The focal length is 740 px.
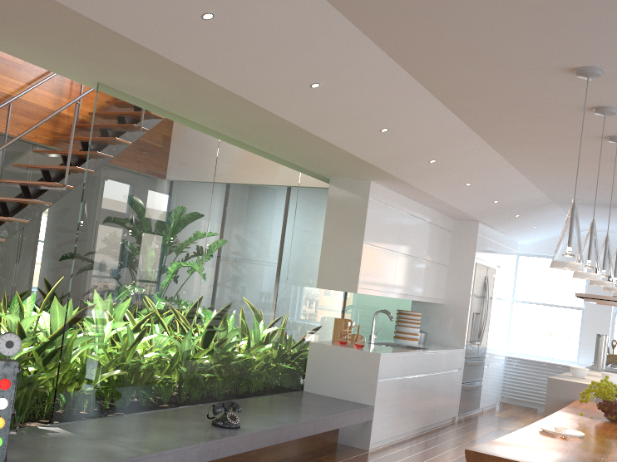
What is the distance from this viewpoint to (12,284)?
6.55m

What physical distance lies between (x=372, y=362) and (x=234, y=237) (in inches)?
68.7

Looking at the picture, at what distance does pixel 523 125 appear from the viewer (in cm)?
497

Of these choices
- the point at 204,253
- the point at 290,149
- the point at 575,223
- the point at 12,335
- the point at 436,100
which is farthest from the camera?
the point at 290,149

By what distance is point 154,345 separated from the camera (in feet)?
15.1

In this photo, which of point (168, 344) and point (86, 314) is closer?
point (86, 314)

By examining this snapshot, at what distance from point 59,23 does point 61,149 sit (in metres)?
3.96

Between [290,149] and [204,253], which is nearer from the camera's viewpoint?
[204,253]

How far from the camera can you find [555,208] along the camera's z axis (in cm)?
853

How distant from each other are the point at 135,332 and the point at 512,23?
2729mm

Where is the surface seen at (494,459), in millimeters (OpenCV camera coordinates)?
(758, 933, 3042)

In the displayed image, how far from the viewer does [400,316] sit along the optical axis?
7943 millimetres

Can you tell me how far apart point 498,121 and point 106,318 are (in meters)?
2.82

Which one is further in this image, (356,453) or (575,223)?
(356,453)

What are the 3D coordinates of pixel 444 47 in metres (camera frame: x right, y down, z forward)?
(0.66, -0.89, 3.65)

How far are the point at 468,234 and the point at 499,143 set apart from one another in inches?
119

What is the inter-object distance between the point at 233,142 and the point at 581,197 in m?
4.05

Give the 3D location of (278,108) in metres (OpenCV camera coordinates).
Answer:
(-0.17, -0.70, 4.25)

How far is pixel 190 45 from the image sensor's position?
336 centimetres

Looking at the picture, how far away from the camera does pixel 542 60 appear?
3.68 metres

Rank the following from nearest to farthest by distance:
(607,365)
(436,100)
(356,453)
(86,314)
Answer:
(86,314) < (436,100) < (356,453) < (607,365)

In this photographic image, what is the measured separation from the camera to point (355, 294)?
7313 mm

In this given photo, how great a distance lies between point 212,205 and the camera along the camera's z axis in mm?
5063
